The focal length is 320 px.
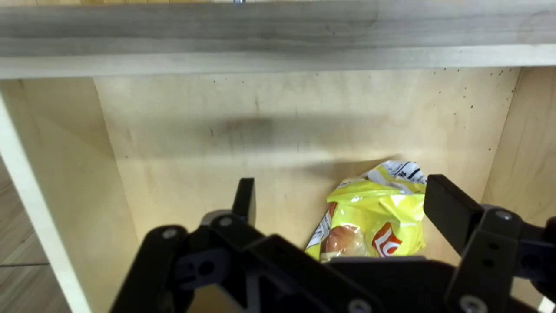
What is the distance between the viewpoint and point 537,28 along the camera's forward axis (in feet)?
0.42

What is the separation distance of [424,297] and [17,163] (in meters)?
0.23

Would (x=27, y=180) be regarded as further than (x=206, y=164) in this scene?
No

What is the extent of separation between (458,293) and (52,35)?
162 mm

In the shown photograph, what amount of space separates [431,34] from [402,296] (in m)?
0.10

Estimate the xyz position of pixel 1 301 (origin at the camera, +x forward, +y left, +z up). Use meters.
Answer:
(0.324, 0.282, -0.147)

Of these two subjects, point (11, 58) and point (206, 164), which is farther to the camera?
point (206, 164)

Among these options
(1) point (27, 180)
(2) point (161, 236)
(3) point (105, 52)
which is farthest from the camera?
(1) point (27, 180)

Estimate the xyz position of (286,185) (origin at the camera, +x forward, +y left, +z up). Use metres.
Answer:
(0.284, -0.006, -0.026)

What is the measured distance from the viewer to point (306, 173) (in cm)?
27.6

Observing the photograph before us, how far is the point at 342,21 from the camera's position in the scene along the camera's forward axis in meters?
0.12

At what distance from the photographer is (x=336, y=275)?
80mm

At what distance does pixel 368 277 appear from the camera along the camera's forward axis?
0.09 meters

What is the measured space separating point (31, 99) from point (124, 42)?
0.11 metres

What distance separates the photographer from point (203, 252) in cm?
11.2

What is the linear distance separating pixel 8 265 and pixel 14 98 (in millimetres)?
291

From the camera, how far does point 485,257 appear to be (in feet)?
0.29

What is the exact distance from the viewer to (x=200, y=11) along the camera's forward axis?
4.79 inches

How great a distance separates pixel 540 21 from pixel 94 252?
0.32 m

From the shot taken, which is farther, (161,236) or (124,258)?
(124,258)

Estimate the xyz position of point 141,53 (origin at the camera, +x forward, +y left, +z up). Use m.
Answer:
(0.129, 0.056, 0.041)

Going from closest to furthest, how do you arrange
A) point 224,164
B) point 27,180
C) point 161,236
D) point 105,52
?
1. point 161,236
2. point 105,52
3. point 27,180
4. point 224,164

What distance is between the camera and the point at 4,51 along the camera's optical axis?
130 mm
